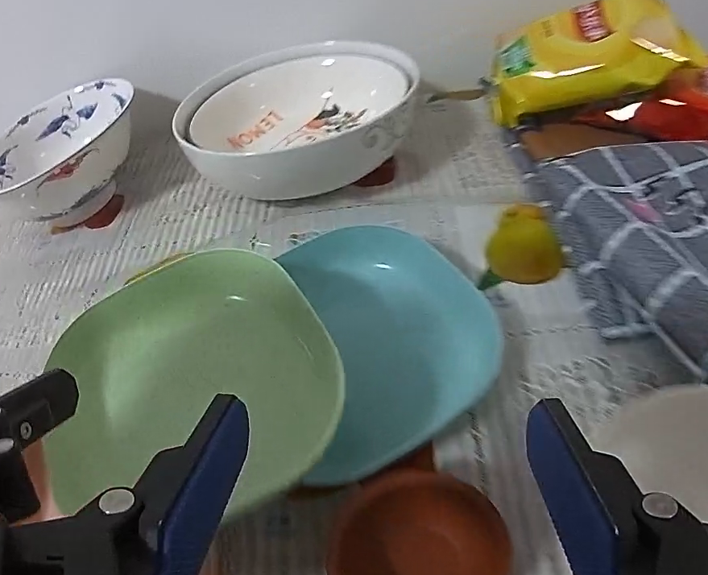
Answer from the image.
> Which one is closer up, point column 688, row 49 or point column 345, row 105?
point column 688, row 49
> In this picture, how far from the camera is point column 693, row 432? In centimeters, please.
16.5 cm
> Find the real distance, not the image one, between point column 688, row 49 and point column 39, row 416. In centimeters, please.
44.0 cm
> how far away is point column 39, row 416 from the camera in this shot
In centimeters, please.
13.4 cm
> Give me the depth of point column 126, row 357. In centimeters, please.
24.5 cm
> What's the z-distance of point column 411, row 179 from the camera? In centimeters, please.
37.4 cm
